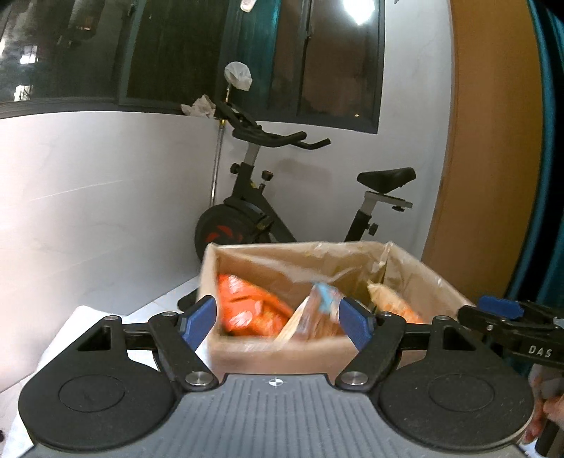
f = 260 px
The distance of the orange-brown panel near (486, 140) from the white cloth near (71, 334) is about 42.0 inches.
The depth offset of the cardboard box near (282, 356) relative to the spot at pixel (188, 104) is -38.2 inches.
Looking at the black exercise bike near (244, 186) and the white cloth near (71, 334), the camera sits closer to the white cloth.
